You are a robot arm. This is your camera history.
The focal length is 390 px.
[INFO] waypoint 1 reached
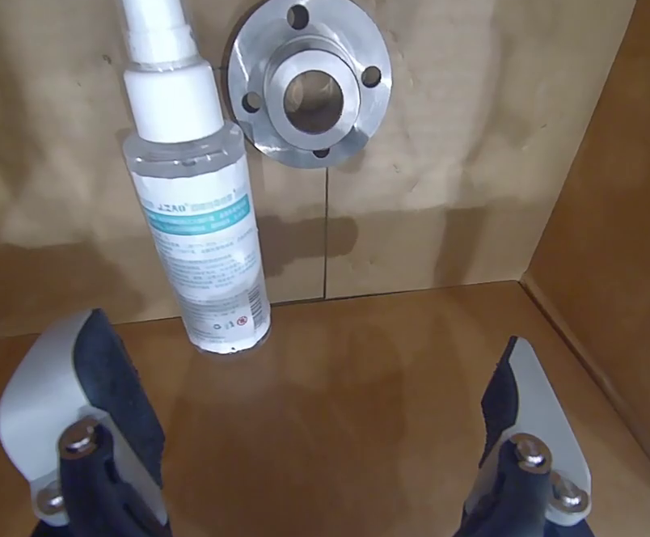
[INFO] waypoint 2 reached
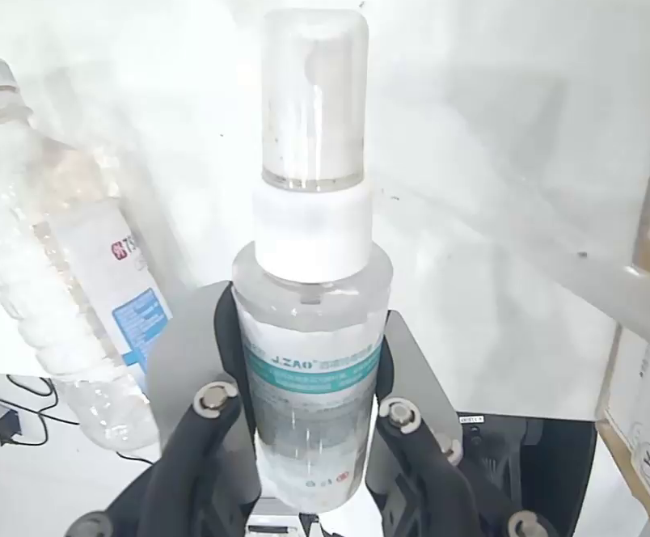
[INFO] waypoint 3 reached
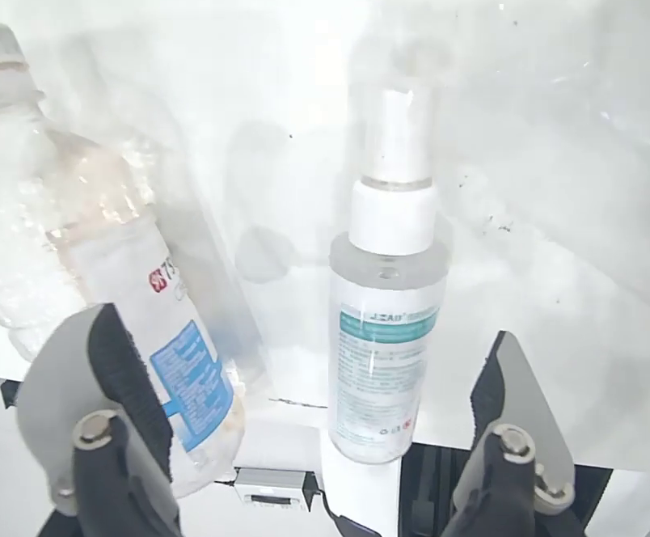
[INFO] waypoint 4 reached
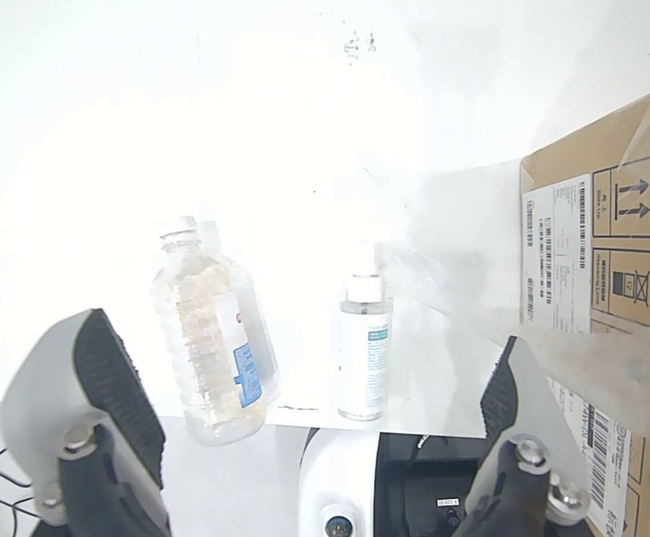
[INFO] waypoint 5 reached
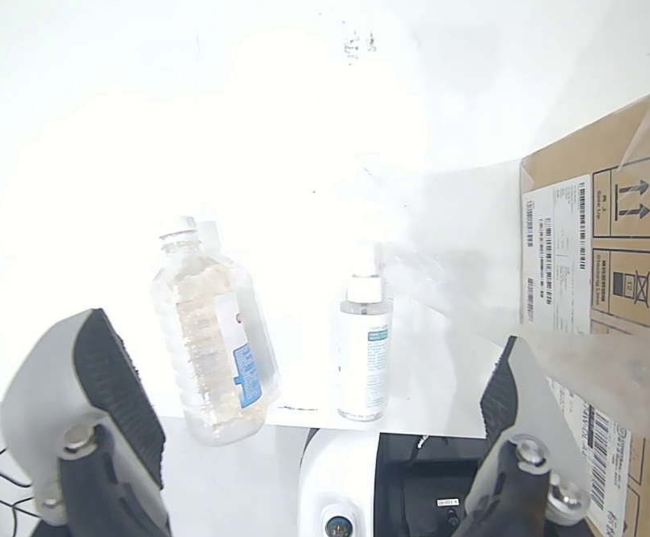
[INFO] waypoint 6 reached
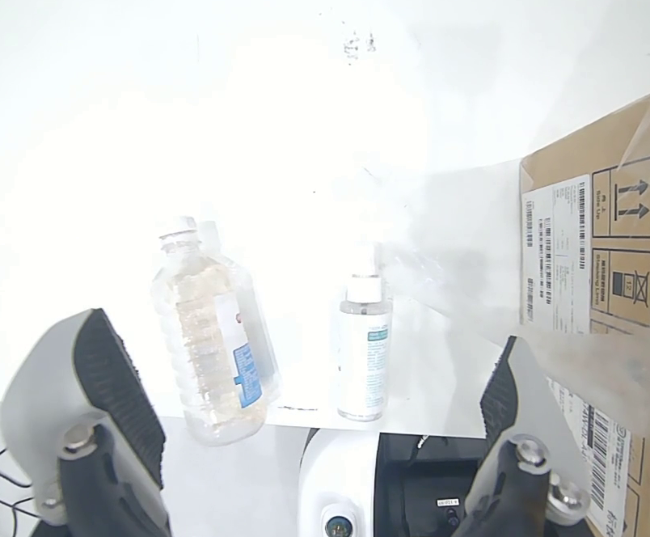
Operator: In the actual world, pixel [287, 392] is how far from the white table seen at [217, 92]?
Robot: 26.2 cm
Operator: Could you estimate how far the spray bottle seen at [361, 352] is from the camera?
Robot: I'd say 29.4 cm.
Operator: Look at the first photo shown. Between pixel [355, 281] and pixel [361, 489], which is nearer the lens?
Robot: Closer: pixel [361, 489]
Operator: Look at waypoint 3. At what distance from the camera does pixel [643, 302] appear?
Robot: I'd say 14.4 cm.
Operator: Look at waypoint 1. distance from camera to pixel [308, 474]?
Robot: Approximately 13.3 cm.
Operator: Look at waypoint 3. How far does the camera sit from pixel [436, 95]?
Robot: Its depth is about 12.9 cm.
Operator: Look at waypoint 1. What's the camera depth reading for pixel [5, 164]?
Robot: 14.3 cm from the camera.
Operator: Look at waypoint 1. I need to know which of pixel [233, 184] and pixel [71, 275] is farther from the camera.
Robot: Pixel [71, 275], I'd say.
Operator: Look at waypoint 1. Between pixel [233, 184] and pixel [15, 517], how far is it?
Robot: Estimated: 14.2 cm.
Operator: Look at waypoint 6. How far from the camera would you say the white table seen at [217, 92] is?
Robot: Approximately 33.1 cm.
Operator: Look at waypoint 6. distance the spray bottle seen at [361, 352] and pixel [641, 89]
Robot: Close to 28.7 cm.
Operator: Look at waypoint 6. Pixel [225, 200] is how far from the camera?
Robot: About 33.6 cm from the camera.
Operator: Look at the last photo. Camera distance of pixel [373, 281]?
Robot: The depth is 30.3 cm.
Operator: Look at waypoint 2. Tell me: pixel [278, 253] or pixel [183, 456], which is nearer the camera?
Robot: Pixel [183, 456] is in front.
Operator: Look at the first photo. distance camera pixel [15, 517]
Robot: Roughly 11.9 cm.
